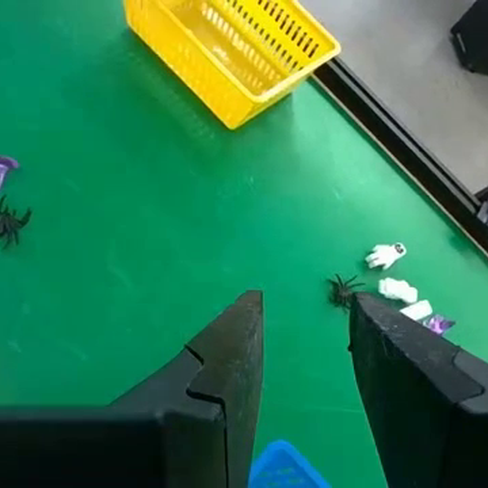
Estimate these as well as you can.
How far sideways must you move the gripper to be aligned with the black spider at pixel (4, 224) in centimetres? Number only. Use signs: + is right. -17.2
Is the black spider at pixel (4, 224) still farther away than 7 cm along the line the tool tip is pointing? yes
